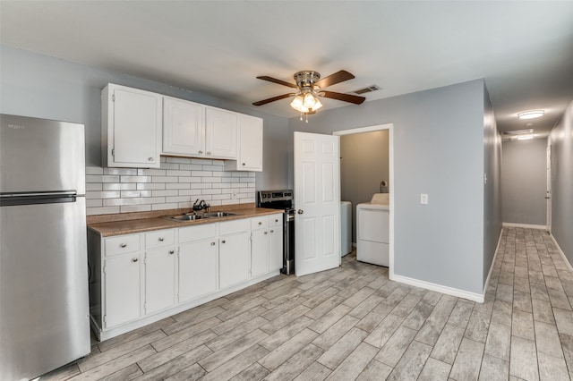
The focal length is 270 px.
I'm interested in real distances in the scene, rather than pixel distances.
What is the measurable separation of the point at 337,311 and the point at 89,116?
10.6 feet

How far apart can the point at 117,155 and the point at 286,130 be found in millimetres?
2941

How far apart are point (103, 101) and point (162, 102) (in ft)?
1.78

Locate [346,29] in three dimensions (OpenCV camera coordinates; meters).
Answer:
(0.46, -1.22, 2.02)

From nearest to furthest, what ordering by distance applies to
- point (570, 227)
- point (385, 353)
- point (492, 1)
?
point (492, 1) < point (385, 353) < point (570, 227)

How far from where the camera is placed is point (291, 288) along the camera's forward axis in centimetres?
339

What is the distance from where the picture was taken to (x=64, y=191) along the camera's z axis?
188 cm

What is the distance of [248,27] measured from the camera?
2.01 m

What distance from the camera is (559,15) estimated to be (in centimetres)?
183

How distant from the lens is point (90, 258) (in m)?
2.46

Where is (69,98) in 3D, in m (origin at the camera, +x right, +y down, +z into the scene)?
(-2.10, -0.89, 2.58)

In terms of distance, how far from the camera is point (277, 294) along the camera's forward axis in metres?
3.21

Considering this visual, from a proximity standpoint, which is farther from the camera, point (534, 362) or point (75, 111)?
point (75, 111)

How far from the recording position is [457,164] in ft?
10.3

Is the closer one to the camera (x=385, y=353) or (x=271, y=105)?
(x=385, y=353)

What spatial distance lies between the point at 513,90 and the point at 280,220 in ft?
11.2

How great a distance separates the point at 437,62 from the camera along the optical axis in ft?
8.50

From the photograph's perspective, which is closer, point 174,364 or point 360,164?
point 174,364

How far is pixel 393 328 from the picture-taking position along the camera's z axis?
2.46 m

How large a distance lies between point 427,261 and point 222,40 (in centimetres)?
336

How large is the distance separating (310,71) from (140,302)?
2712 mm

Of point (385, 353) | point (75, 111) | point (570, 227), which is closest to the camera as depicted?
point (385, 353)

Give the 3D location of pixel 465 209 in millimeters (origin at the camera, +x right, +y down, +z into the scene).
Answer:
(2079, 224, 3107)
